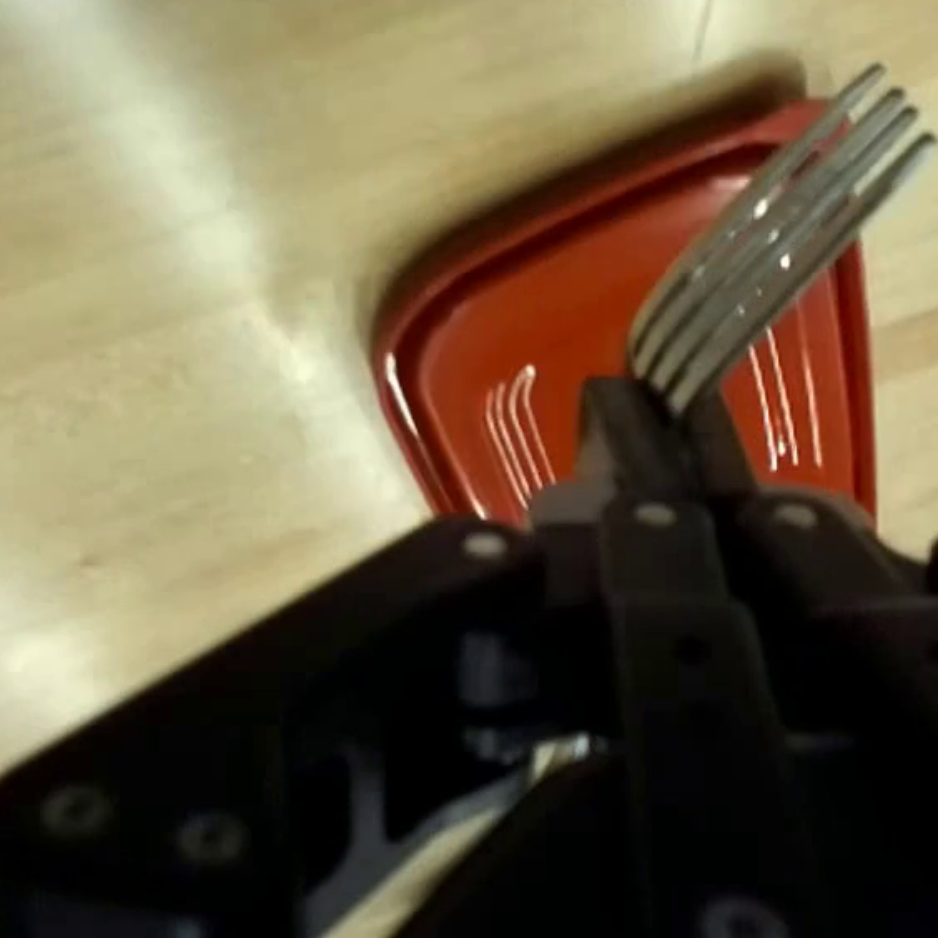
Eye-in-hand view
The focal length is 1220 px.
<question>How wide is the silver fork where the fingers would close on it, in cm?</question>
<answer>1.5 cm.</answer>
